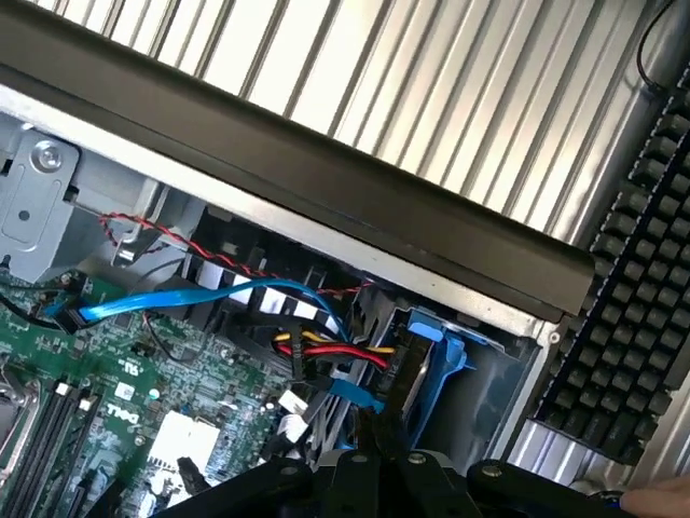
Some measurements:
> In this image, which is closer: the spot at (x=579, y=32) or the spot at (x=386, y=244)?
The spot at (x=386, y=244).
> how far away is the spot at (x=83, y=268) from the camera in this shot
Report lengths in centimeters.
Around 34 cm.
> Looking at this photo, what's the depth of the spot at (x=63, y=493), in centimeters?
Around 34 cm.
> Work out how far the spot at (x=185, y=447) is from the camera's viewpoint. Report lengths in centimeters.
Around 34 cm.
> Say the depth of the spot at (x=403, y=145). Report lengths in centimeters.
Around 36 cm.
